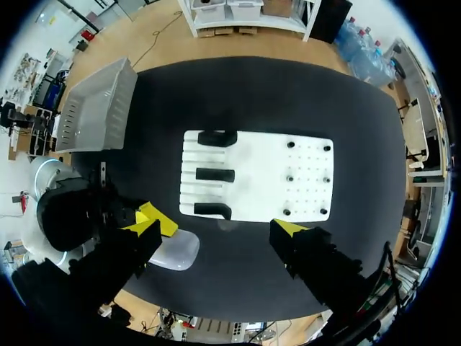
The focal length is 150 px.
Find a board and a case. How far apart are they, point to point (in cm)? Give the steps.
Board: pixel (259, 181), depth ≈ 26.0 cm
Case: pixel (178, 251), depth ≈ 10.6 cm
Gap across the image ≈ 11.1 cm
Depth gap = 26.0 − 10.6 = 15.4 cm
Straight-line distance = √(gap across the image² + depth gap²) = √(11.1² + 15.4²) = 19.0 cm
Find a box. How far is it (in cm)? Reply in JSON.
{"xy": [98, 108], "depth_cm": 34.0}
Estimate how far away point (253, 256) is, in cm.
26.1
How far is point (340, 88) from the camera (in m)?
0.242
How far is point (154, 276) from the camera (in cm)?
28.6
